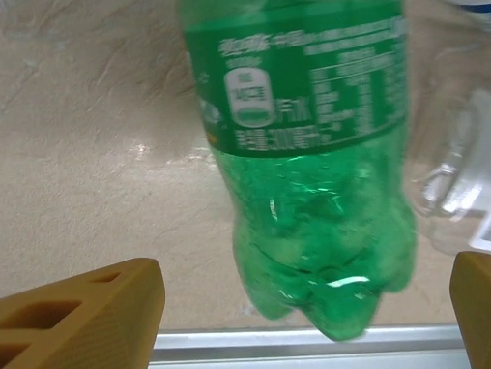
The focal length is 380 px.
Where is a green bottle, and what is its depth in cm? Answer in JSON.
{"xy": [304, 146], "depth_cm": 9.0}
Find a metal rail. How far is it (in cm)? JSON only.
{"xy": [285, 341], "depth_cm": 18.4}
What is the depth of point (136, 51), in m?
0.131
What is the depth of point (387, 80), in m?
0.092
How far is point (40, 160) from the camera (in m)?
0.137
